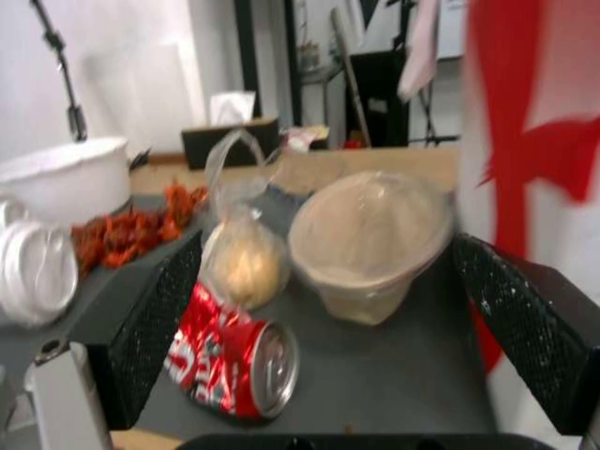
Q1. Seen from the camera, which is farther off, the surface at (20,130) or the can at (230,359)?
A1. surface at (20,130)

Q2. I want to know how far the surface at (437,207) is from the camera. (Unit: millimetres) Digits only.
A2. 306

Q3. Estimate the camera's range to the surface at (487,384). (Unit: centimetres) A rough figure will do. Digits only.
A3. 23

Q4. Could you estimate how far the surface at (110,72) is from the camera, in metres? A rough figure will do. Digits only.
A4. 0.88

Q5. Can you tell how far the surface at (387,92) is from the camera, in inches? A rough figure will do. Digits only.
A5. 101

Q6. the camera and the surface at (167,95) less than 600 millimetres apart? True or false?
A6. False

